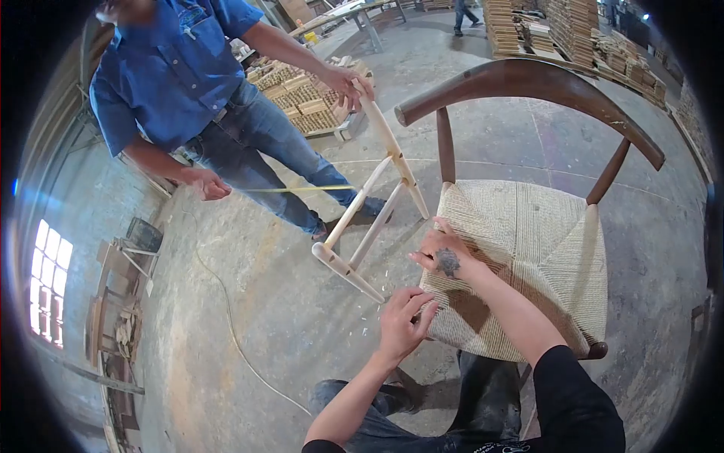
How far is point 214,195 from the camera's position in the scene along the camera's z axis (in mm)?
513

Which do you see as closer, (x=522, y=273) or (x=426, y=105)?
(x=426, y=105)

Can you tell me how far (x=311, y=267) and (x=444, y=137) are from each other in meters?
0.964

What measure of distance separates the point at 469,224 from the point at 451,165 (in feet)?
0.486

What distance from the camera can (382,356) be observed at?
0.362m

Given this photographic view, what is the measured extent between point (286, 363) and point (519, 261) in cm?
111.1

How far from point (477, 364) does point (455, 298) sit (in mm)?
206

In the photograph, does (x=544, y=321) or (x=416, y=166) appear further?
(x=416, y=166)

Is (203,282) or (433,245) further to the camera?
(203,282)

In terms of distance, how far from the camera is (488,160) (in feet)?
3.561

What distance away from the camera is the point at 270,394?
95.3cm

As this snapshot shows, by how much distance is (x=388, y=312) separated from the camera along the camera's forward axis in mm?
381

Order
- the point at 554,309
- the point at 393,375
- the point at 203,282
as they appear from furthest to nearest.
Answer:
the point at 203,282, the point at 393,375, the point at 554,309

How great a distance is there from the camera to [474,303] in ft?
1.406

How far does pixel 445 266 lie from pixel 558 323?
0.293 m

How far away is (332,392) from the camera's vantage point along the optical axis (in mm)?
405

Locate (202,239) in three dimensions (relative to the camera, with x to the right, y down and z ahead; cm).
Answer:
(-165.1, 1.2, 185.6)

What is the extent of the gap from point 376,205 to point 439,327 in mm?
794

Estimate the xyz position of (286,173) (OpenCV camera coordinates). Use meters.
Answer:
(-0.759, -0.589, 1.970)

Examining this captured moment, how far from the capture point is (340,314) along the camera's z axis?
1007 millimetres

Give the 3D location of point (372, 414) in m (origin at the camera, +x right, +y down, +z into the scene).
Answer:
(0.009, 0.399, 0.411)

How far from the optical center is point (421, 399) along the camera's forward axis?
2.404 feet

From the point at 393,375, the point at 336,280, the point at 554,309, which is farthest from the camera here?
the point at 336,280
